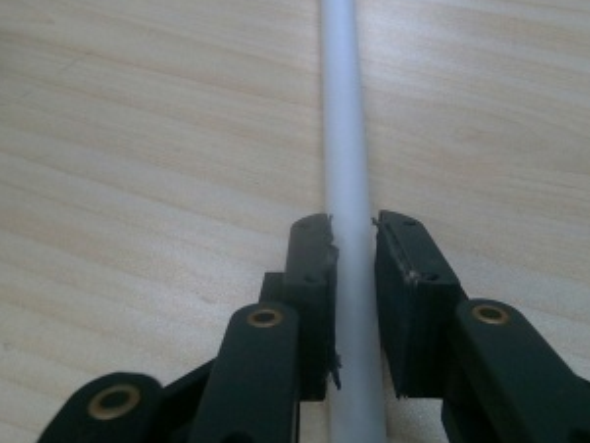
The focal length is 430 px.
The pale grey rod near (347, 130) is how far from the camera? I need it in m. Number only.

0.124

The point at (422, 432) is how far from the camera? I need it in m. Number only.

0.081

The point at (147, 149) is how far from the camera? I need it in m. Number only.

0.137

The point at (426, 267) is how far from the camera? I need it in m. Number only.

0.075

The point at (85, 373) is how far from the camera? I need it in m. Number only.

0.108

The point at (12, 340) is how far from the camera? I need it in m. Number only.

0.112

